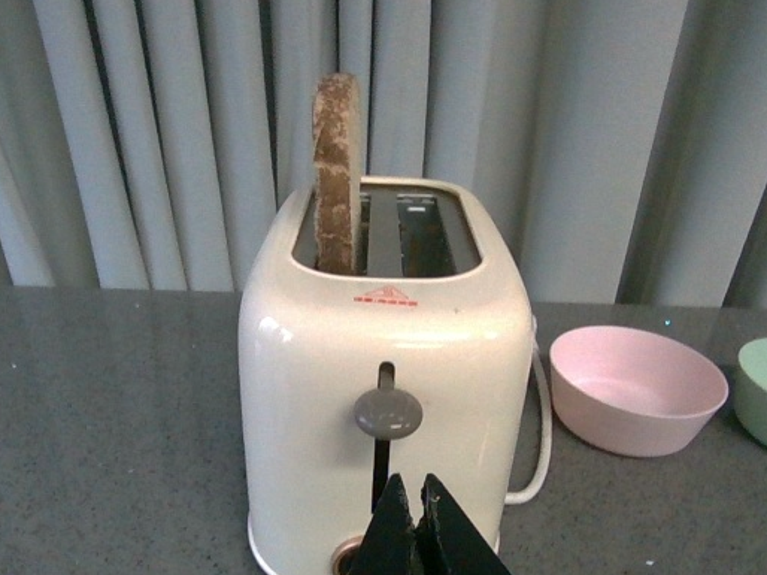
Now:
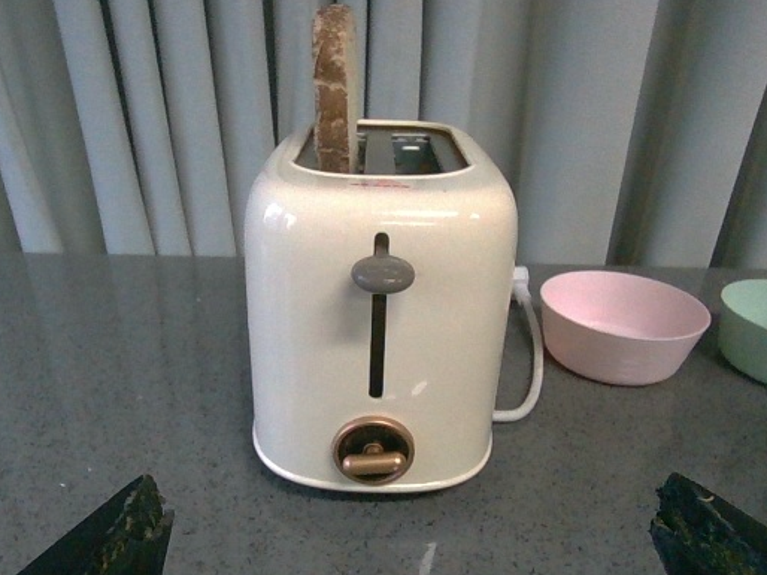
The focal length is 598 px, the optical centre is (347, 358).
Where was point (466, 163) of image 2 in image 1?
[476, 252]
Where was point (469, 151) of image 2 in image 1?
[480, 233]
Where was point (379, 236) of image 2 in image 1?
[384, 365]
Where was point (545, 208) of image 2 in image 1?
[553, 246]
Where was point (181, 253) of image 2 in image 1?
[176, 287]
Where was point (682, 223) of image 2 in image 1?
[695, 263]
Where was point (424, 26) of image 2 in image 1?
[430, 62]
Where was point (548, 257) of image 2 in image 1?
[556, 293]
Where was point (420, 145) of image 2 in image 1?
[426, 207]
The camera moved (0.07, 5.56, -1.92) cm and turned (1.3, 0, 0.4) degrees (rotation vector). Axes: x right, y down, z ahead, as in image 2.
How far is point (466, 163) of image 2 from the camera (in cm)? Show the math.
Match in image 1: (476, 252)
Lens distortion: small
With the camera's turn undone = (476, 252) rotated by (-1.3, 0, -0.4) degrees = (475, 265)
Disparity in y = 265 - 163 = 102 px
Pixels from centre = 265 - 358 = -93 px
Depth = (focal length * move down - pixels from centre * move ahead) / disparity = (598 * 5.56 - (-93) * (-1.92)) / 102 = (3324.88 - 178.56) / 102 = 3146.32 / 102 = 30.8 cm
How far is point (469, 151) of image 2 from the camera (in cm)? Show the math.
Match in image 1: (480, 233)
Lens distortion: small
With the camera's turn undone = (480, 233) rotated by (-1.3, 0, -0.4) degrees = (479, 246)
Disparity in y = 246 - 151 = 95 px
Pixels from centre = 246 - 358 = -112 px
Depth = (focal length * move down - pixels from centre * move ahead) / disparity = (598 * 5.56 - (-112) * (-1.92)) / 95 = (3324.88 - 215.04) / 95 = 3109.84 / 95 = 32.7 cm
